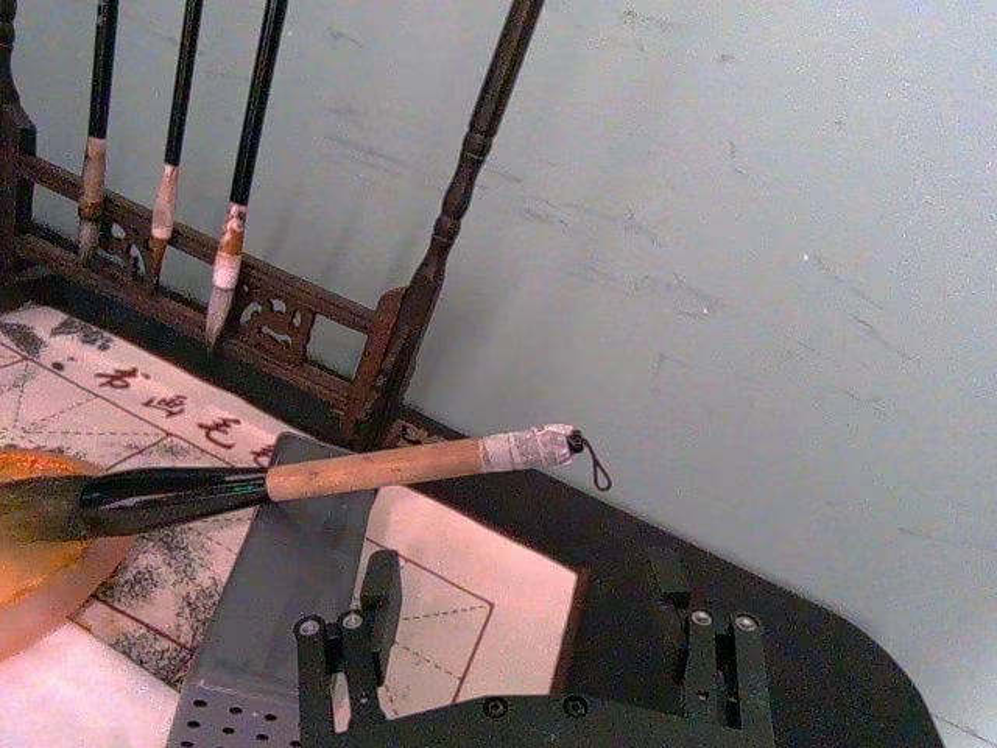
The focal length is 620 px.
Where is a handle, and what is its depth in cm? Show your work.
Pixel: (538, 448)
Opposite edges: (266, 488), (570, 442)
Apparent size = sqrt((570 - 266)^2 + (488 - 442)^2) = 307 px
Real size ≈ 11.2 cm
Distance = focal length * real size / apparent size = 620 * 11.2 / 307 = 22.6 cm
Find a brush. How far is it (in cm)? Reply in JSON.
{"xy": [67, 507], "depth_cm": 22.1}
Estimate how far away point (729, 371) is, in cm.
39.2
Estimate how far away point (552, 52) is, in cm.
35.5
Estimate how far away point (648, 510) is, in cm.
44.3
